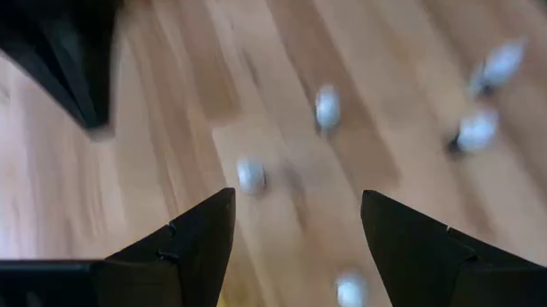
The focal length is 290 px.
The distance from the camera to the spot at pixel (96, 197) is 245 millimetres.
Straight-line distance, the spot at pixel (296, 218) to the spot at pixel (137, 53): 217 millimetres.
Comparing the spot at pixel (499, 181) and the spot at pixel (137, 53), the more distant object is the spot at pixel (137, 53).
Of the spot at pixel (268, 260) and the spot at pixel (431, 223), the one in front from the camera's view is the spot at pixel (431, 223).
